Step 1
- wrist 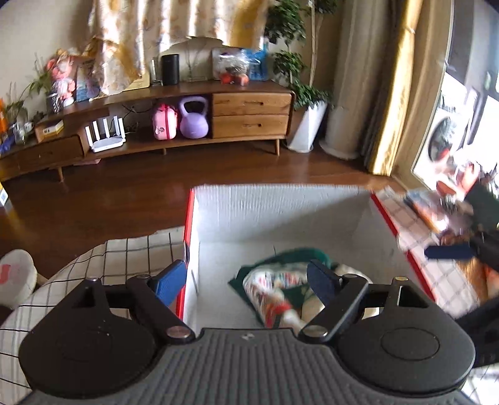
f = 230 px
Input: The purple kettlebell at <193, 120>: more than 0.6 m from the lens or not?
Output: yes
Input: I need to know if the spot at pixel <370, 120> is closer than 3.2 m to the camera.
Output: yes
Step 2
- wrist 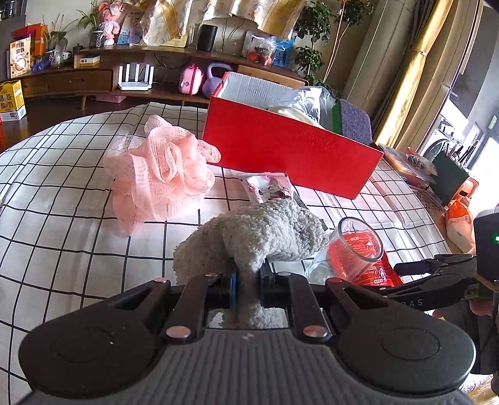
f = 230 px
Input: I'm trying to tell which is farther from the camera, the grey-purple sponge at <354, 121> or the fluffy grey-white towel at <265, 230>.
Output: grey-purple sponge
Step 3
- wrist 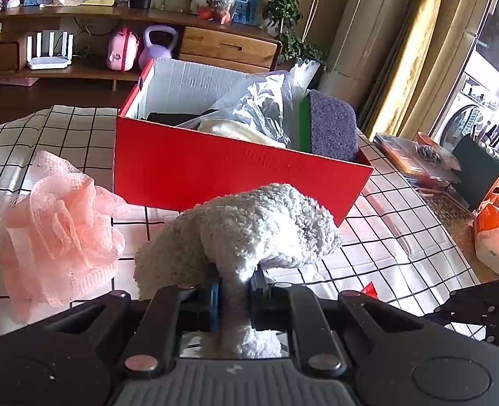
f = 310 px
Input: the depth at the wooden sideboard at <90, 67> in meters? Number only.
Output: 1.37
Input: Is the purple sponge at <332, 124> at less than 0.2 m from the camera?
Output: no
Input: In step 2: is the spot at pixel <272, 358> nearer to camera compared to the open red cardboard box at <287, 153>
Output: yes
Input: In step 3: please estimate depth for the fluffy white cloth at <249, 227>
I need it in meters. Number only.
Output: 0.13
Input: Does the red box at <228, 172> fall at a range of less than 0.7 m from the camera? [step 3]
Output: yes
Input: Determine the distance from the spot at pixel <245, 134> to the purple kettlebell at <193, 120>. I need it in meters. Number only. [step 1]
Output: 0.35
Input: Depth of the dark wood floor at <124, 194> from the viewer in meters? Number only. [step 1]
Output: 1.22
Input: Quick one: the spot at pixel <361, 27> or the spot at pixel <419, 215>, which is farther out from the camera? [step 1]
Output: spot at pixel <361, 27>
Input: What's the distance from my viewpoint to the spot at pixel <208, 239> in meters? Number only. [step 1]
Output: 0.36
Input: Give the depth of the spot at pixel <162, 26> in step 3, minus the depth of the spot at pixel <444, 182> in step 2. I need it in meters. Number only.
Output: 0.80
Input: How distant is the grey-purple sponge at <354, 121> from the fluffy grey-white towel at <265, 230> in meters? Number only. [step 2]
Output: 0.31
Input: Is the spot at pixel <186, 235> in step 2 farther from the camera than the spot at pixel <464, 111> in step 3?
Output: no
